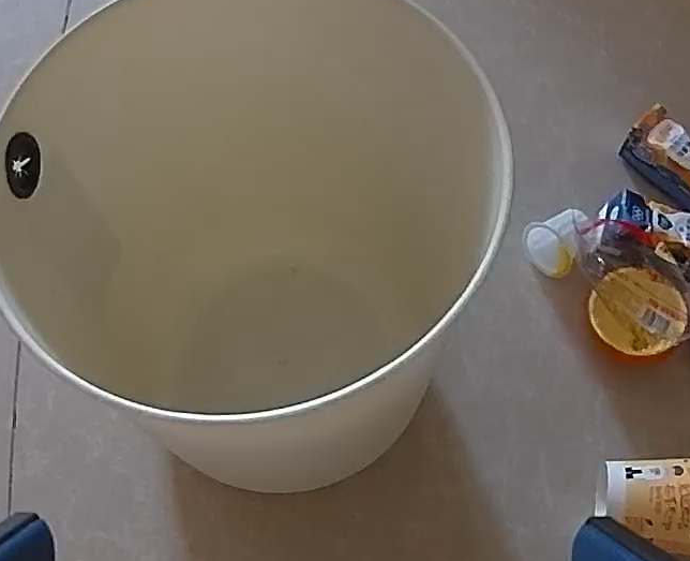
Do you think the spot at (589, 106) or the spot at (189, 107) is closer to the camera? the spot at (189, 107)
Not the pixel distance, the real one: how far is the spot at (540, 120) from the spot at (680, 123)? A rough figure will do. about 13 cm
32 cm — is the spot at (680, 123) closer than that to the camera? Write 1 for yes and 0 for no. 0
